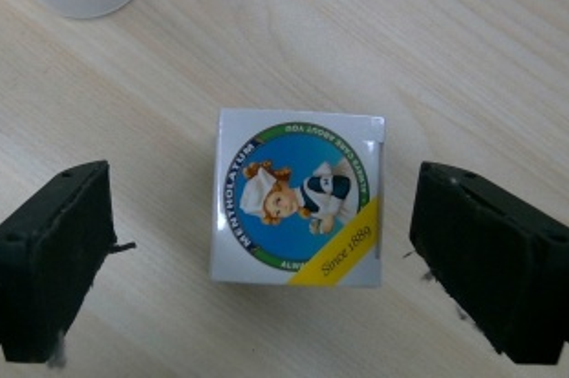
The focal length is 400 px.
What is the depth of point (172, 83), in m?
0.167
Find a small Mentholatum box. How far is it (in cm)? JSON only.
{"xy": [297, 205], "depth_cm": 10.0}
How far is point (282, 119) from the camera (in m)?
0.100
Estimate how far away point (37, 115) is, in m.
0.164
